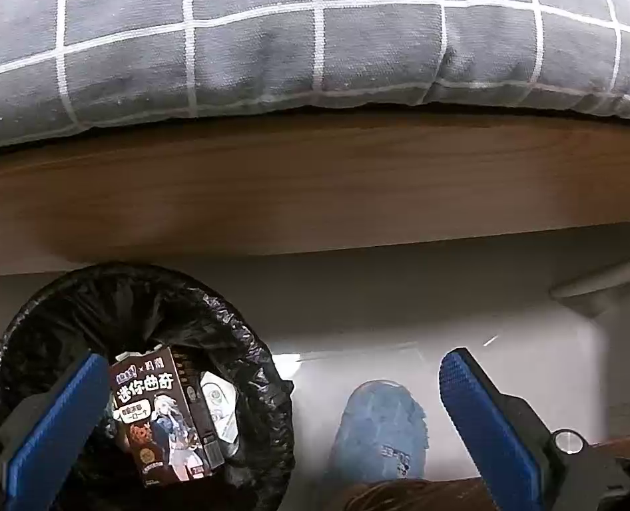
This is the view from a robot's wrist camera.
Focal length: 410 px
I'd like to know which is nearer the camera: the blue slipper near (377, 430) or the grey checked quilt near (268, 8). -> the grey checked quilt
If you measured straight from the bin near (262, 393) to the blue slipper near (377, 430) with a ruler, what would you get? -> 26.0cm
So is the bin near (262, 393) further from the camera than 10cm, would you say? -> yep
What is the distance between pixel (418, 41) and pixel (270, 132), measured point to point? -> 8.6cm
